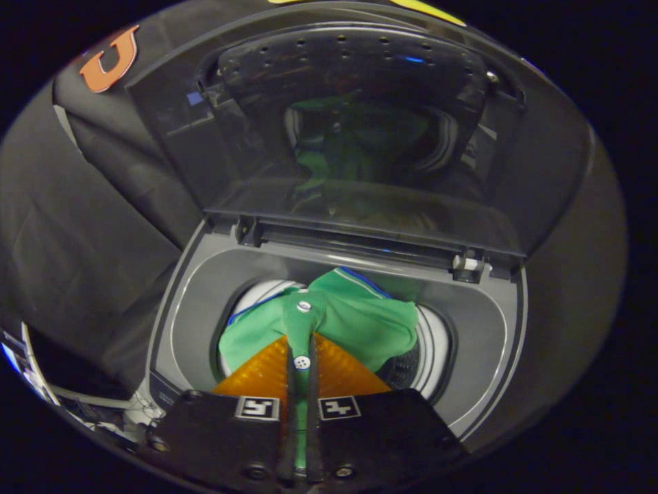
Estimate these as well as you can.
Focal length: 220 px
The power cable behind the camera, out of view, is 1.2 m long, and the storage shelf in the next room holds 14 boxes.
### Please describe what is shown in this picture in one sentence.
A gripper with orange fingers holds a green garment with blue and white trim at the open top of a grey washing machine, whose dark translucent lid is raised.

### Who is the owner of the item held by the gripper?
The photo cannot tell.

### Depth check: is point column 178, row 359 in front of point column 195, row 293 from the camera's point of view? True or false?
True

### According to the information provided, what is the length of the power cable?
1.2 m

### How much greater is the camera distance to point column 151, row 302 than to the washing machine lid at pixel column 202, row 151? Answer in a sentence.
Depth-wise, point column 151, row 302 exceeds the washing machine lid at pixel column 202, row 151 by 0.705 m.

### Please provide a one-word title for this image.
Laundry

